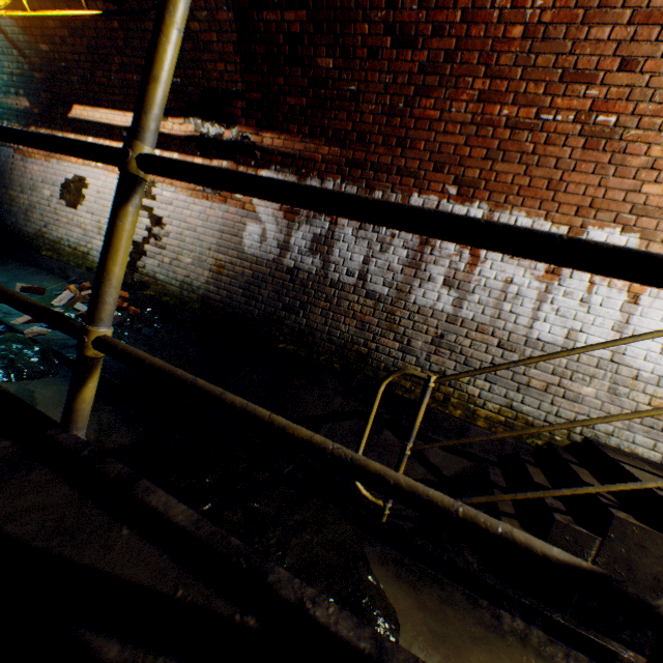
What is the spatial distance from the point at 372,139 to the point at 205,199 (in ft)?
8.00

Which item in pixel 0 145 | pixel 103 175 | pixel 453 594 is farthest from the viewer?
pixel 0 145

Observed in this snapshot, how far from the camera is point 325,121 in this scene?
152 inches

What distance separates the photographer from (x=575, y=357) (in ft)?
10.4

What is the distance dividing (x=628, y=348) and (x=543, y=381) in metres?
0.75

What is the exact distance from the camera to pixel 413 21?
3.07 m

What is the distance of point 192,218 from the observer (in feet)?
15.6

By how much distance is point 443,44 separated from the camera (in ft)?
10.1

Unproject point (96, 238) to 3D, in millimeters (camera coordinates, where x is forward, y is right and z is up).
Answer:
(5438, -3849, 1521)

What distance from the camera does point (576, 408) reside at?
10.4 ft

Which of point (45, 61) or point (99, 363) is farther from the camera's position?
point (45, 61)

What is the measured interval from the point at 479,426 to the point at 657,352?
166cm

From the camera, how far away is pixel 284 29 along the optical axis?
11.8 ft

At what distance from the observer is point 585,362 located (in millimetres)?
3137

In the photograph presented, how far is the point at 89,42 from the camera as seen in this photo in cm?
482

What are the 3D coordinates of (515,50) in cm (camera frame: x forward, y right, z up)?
(289, 160, 245)

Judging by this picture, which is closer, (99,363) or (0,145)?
(99,363)

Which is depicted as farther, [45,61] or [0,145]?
[0,145]

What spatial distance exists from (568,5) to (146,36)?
15.9 feet

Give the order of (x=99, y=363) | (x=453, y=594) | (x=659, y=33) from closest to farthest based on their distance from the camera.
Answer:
1. (x=99, y=363)
2. (x=453, y=594)
3. (x=659, y=33)

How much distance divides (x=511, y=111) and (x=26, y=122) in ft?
26.1

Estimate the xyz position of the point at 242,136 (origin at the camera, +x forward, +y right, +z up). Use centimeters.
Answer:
(430, -115, 253)

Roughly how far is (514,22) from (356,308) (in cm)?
287
